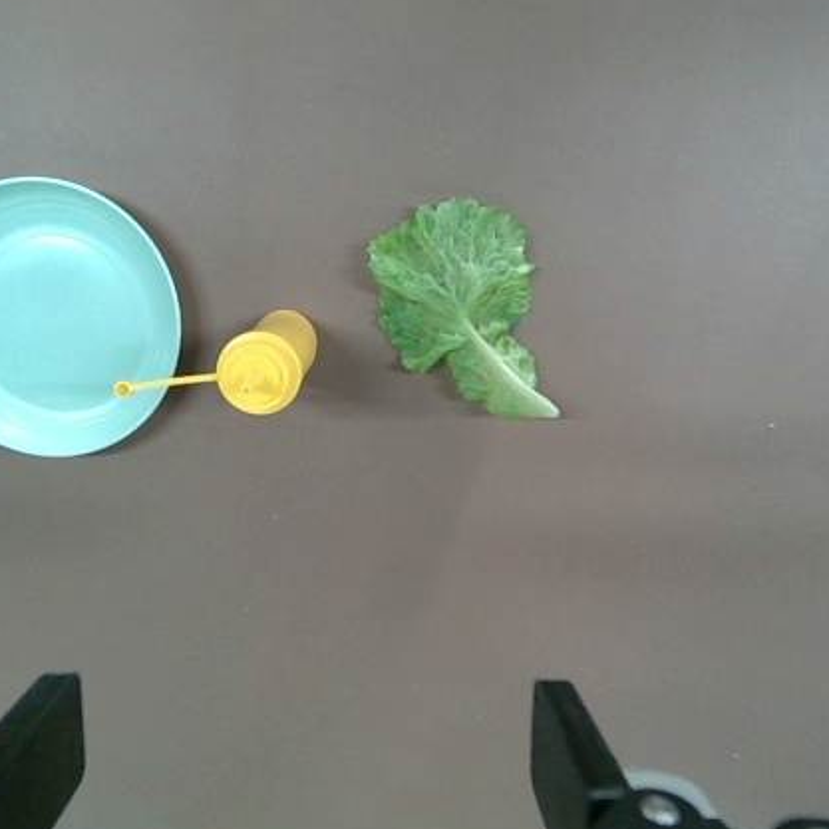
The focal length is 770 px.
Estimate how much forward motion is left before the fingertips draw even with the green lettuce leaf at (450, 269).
It's 389 mm.
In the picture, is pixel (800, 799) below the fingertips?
Yes.
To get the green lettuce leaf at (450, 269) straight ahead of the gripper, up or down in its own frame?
You'd move up.
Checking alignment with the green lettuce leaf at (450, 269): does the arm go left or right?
Hmm, right.
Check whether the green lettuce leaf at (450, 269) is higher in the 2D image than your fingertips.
Yes.
